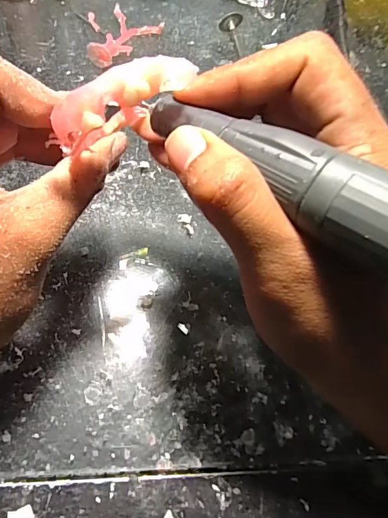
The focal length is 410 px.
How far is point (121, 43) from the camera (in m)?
0.334
